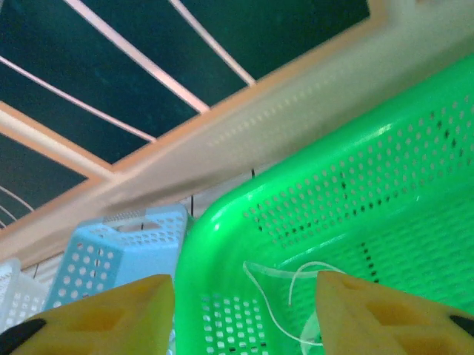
[request] Is the right half of the image free of the part of the green basket at x=372, y=201?
[reply] No.
[request] In a horizontally flipped print of this photo, which half, left or right, should you tell a friend to check for the part of the blue basket at x=121, y=249?
[reply] Right.
